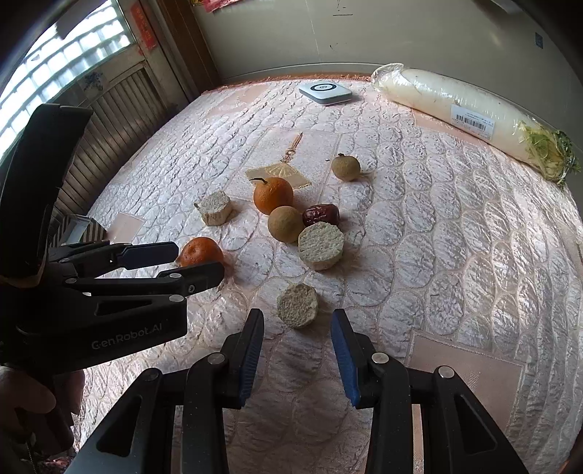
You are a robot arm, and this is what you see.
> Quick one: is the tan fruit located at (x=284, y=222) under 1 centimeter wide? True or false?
false
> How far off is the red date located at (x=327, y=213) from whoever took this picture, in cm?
about 15.8 centimeters
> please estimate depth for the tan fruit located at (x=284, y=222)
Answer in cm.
about 15.7 centimeters
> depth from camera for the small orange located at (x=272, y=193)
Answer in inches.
about 6.6 inches
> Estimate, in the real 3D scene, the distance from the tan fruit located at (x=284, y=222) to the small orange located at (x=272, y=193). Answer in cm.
about 2.8 centimeters
